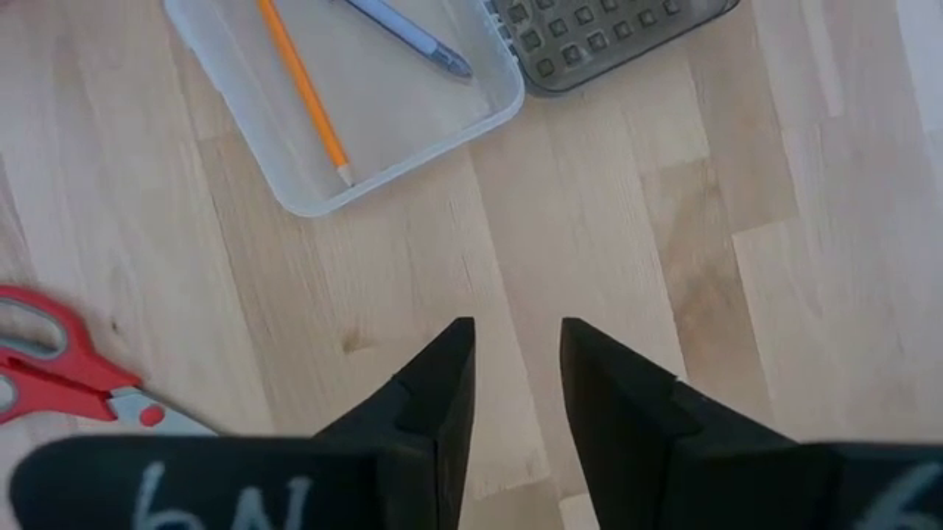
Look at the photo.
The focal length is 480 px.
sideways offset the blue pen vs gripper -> Estimate: 4.5 cm left.
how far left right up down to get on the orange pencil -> It needs 9.2 cm left and 4.0 cm up.
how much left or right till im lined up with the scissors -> Best guess: 21.8 cm left.
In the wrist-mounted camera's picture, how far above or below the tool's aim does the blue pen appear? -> Should be 8.3 cm up.
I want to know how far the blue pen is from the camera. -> About 25.9 cm from the camera.
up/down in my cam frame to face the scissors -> I'd say down.
